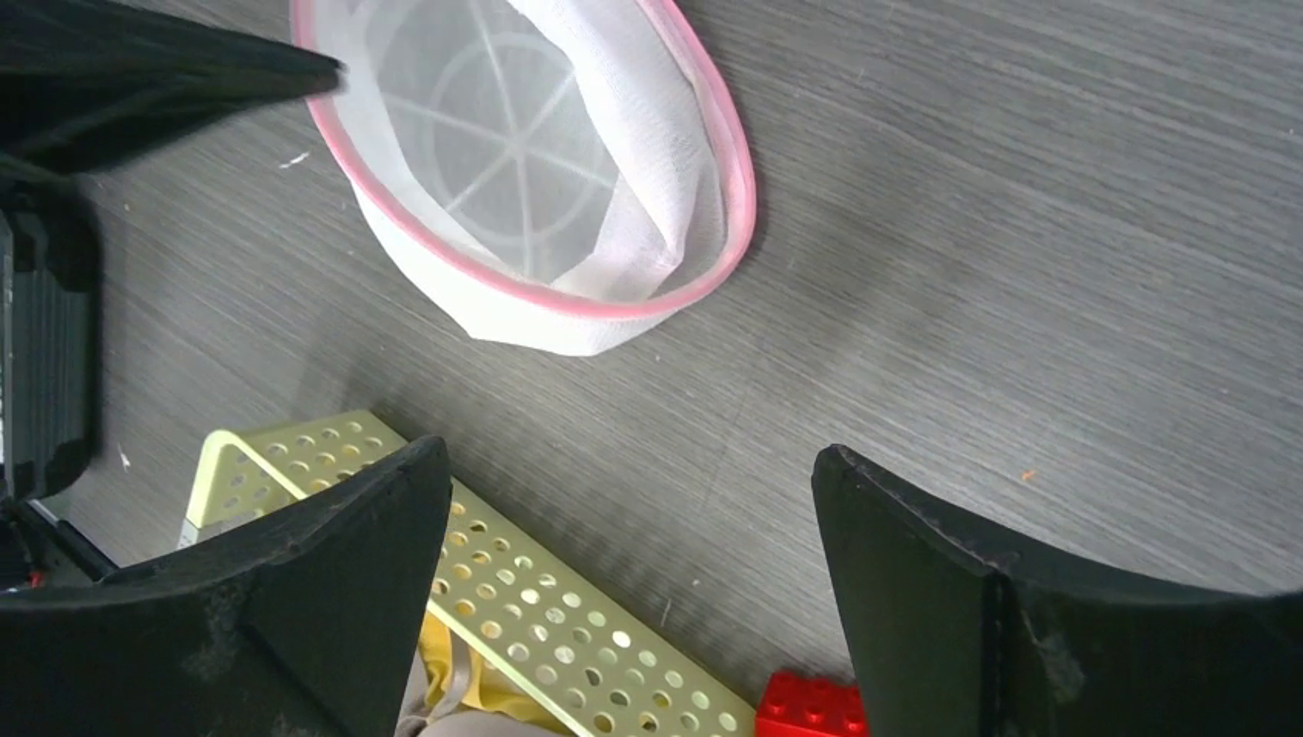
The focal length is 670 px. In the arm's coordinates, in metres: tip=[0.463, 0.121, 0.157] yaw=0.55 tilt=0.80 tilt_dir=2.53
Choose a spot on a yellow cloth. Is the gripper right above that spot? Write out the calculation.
Yellow cloth: at (490, 694)
Going straight down, the gripper lands at: (763, 370)
Offset right in the image ≈ -0.120 m
Offset up in the image ≈ -0.162 m
Image right, in the arm's axes = (cos(yaw), sin(yaw)) = (cos(0.55), sin(0.55)) = (0.853, 0.523)
Image up, in the arm's axes = (-sin(yaw), cos(yaw)) = (-0.523, 0.853)
Move = offset right × image right + offset up × image up = -0.120 × (0.853, 0.523) + (-0.162) × (-0.523, 0.853) = (-0.018, -0.201) m
New position = tip + move = (0.463, 0.121) + (-0.018, -0.201) = (0.445, -0.080) m
Distance to move = √((-0.018)² + (-0.201)²) = 0.202 m
Lined up (within 0.02 m)? 0.202 ≥ 0.02, so no
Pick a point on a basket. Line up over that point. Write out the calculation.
Basket: at (586, 659)
Going straight down, the gripper lands at: (763, 370)
Offset right in the image ≈ -0.064 m
Offset up in the image ≈ -0.125 m
Image right, in the arm's axes = (cos(yaw), sin(yaw)) = (cos(0.55), sin(0.55)) = (0.853, 0.523)
Image up, in the arm's axes = (-sin(yaw), cos(yaw)) = (-0.523, 0.853)
Move = offset right × image right + offset up × image up = -0.064 × (0.853, 0.523) + (-0.125) × (-0.523, 0.853) = (0.011, -0.140) m
New position = tip + move = (0.463, 0.121) + (0.011, -0.140) = (0.474, -0.019) m
Distance to move = √(0.011² + (-0.140)²) = 0.140 m
Lined up before the move (within 0.02 m)? 0.140 ≥ 0.02, so no
